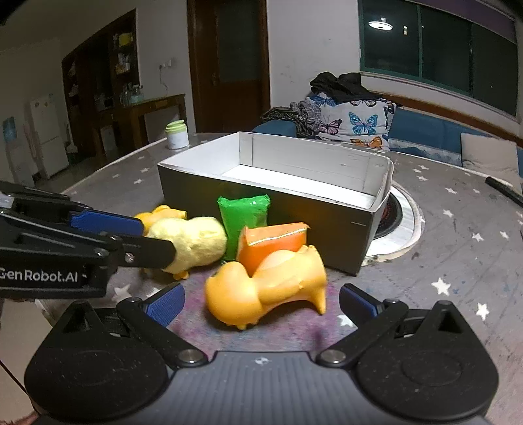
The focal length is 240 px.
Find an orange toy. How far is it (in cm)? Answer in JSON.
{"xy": [268, 284], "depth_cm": 16.8}
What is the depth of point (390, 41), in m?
1.698
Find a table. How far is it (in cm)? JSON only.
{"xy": [458, 235], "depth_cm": 26.1}
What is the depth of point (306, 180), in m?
0.397
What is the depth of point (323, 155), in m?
0.368
